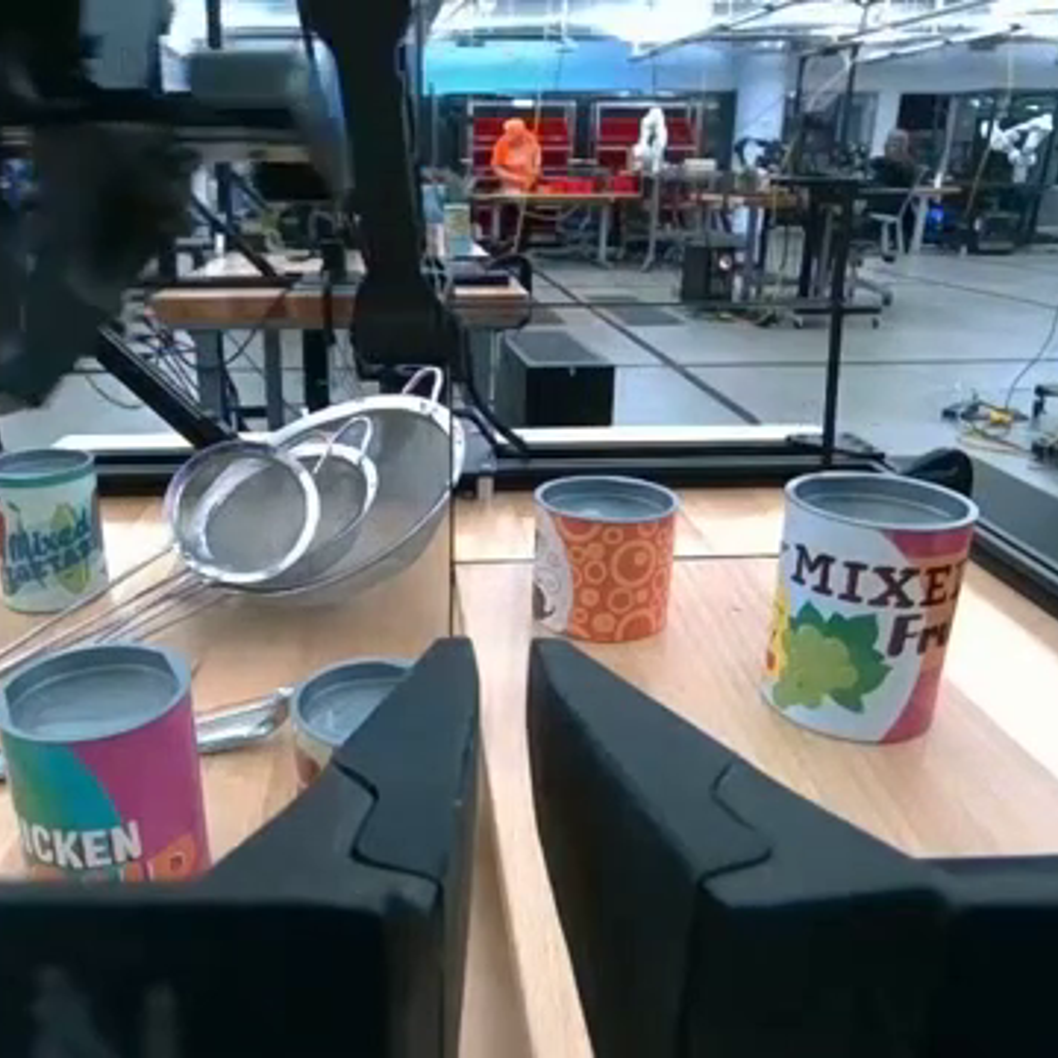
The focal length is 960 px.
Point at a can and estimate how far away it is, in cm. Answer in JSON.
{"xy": [880, 527], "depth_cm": 32.1}
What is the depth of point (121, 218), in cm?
28.5
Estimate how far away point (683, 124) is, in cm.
478.7
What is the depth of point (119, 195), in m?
0.281
